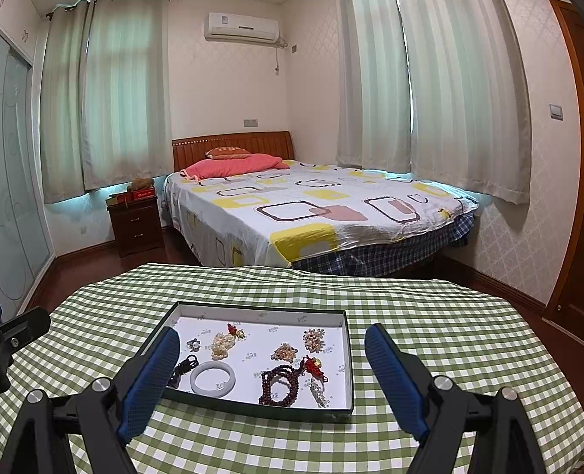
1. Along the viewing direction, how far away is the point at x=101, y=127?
Around 1.807 m.
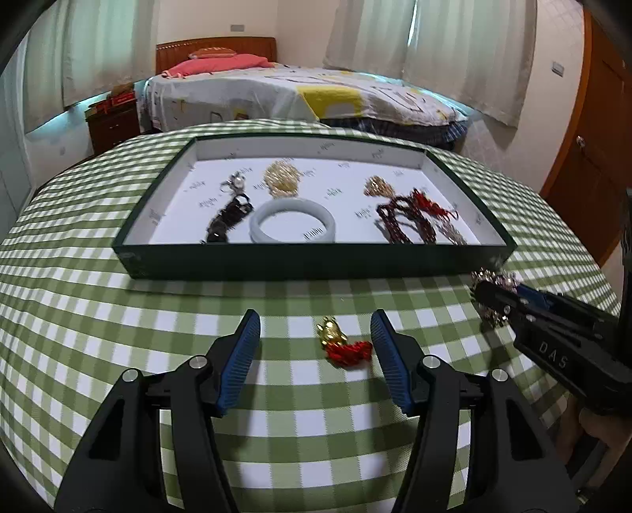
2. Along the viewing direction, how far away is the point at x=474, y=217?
Around 0.230 m.
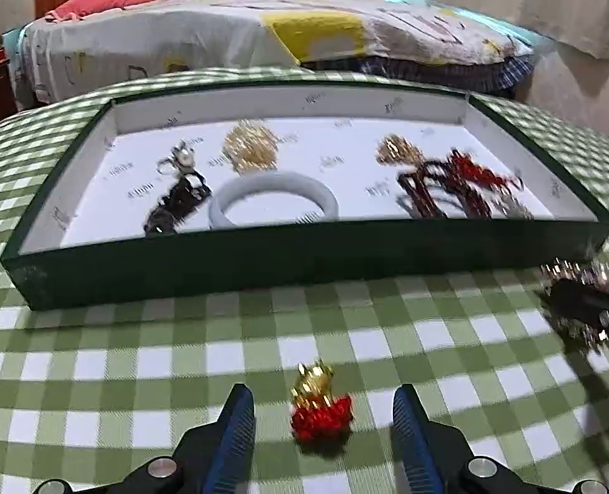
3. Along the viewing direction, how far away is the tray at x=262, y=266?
Around 0.161 m.
